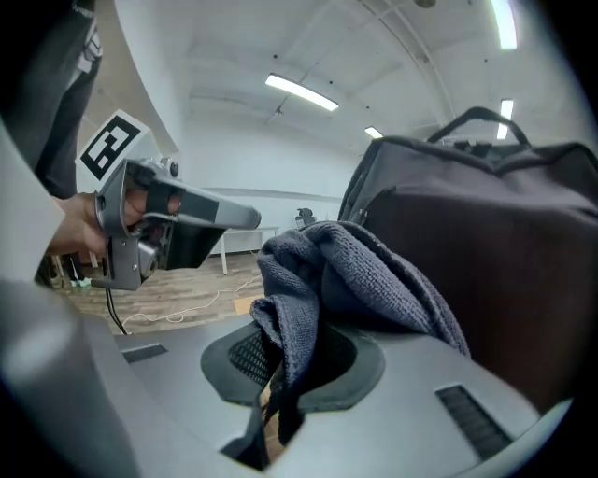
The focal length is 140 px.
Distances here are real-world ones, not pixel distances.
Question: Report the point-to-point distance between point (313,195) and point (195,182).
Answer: 2.83 m

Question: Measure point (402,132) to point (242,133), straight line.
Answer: 4.09 m

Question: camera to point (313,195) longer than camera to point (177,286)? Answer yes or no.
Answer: Yes

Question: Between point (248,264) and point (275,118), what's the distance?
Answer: 3.31 m

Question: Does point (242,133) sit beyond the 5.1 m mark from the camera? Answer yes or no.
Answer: No

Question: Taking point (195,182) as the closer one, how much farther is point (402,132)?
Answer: 0.40 m

